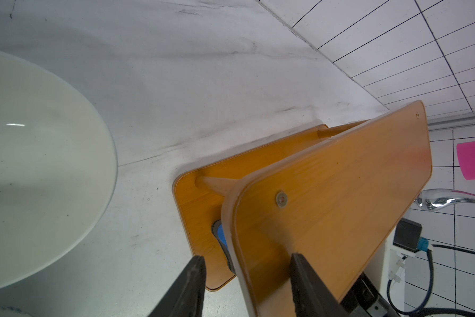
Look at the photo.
In the image, to point at the plain white bowl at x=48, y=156, up or down for the end effector?
=> Up
Which way should I jog the tool to line it up with the plain white bowl, left or right?
=> Left
Would the gripper still be short of the plain white bowl after advancing 50 mm in the direction it points? True or false?
=> True
